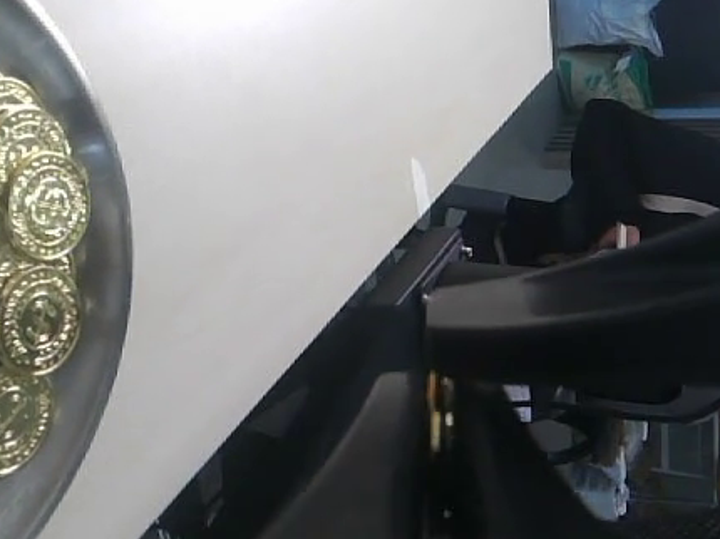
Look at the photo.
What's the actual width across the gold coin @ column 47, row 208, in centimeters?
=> 2.7 centimeters
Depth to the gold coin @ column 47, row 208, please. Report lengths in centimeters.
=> 25.4 centimeters
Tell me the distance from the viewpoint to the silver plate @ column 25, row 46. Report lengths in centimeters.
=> 24.5 centimeters
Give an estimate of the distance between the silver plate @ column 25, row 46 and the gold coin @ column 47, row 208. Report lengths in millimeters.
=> 49 millimeters
